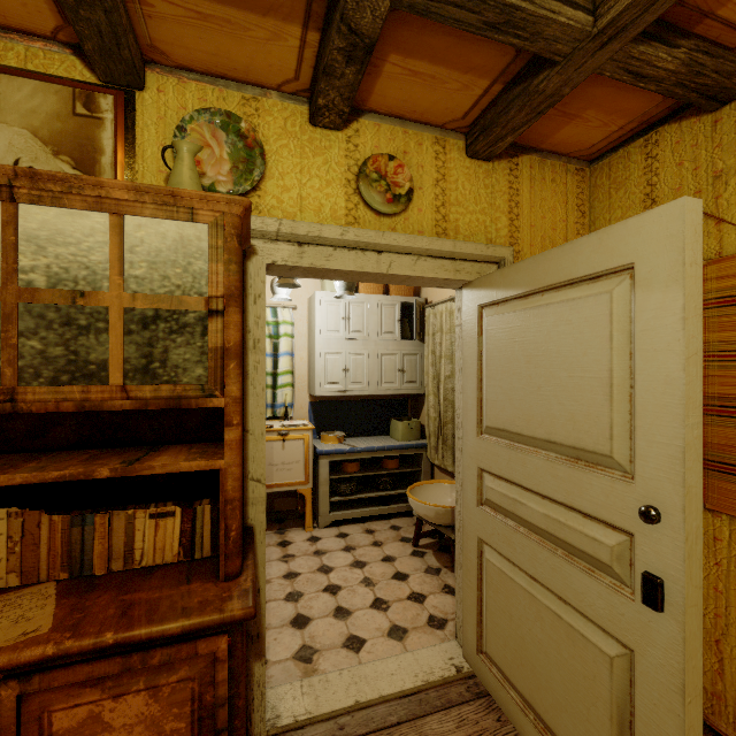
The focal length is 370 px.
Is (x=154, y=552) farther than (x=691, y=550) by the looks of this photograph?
Yes

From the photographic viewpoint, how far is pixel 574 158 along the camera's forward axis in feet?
7.33

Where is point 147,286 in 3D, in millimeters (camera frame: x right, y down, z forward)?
(-677, -249, 1132)

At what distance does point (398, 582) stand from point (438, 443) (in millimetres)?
1445

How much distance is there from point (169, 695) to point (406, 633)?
167 centimetres

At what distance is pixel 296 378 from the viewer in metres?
4.32

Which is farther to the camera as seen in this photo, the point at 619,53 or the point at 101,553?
the point at 619,53

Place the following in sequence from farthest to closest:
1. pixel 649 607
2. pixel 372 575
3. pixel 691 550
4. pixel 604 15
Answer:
pixel 372 575
pixel 604 15
pixel 649 607
pixel 691 550

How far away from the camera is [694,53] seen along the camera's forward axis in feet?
4.66

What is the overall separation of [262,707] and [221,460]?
1.30 metres

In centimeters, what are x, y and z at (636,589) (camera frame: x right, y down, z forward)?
(83, 69, 114)

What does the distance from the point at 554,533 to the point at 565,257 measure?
3.51 ft

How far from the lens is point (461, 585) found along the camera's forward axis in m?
2.13

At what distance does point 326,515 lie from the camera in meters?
3.79

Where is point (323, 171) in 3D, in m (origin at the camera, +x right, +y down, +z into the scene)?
(-0.21, -0.94, 1.76)

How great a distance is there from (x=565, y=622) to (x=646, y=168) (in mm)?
2220

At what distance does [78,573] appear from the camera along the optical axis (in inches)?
48.2

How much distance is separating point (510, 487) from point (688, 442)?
0.81 metres

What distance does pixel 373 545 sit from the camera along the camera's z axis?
3.42 m

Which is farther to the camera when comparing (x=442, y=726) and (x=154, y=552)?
(x=442, y=726)

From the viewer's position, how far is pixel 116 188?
109 centimetres

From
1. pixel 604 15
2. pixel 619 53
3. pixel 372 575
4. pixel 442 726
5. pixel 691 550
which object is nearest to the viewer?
pixel 691 550

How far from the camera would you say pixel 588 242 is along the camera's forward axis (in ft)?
4.27
